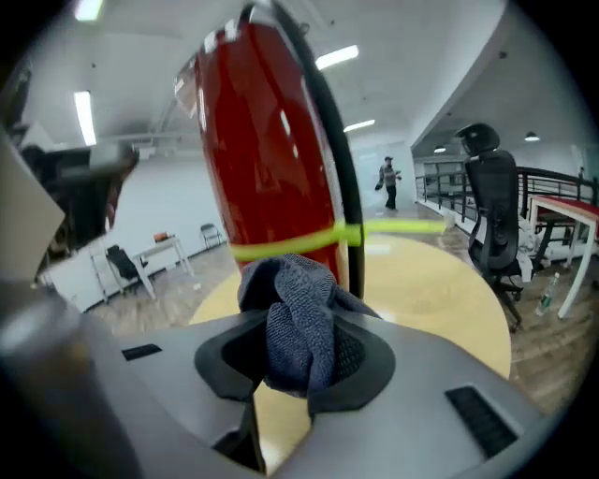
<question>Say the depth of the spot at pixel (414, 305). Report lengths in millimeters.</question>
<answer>Around 180 mm.</answer>
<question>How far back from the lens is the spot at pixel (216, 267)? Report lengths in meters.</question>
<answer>I'd estimate 2.453 m.</answer>
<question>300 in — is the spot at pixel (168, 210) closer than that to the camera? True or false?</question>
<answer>true</answer>
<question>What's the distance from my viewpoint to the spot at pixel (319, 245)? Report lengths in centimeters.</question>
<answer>Roughly 11.3 cm from the viewpoint.</answer>
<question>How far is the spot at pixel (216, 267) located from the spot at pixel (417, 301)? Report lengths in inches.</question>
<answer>About 113.8 in, straight-line.</answer>
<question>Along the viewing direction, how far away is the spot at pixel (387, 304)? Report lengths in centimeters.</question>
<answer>I'd say 20.1 cm.</answer>
